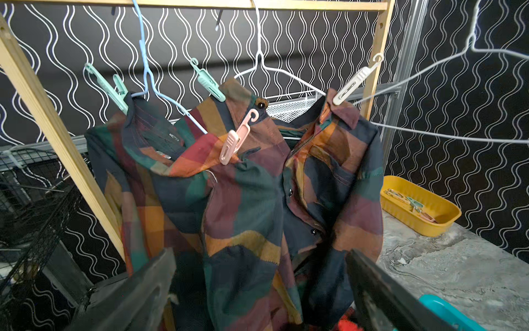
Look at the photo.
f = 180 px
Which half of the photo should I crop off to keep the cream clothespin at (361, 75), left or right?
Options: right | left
left
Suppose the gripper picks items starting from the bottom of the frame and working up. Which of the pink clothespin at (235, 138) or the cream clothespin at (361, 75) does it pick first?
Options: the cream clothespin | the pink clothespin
the pink clothespin
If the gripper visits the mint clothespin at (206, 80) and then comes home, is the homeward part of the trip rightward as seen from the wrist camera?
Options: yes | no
yes
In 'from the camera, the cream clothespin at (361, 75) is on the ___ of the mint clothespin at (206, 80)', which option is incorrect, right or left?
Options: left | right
left
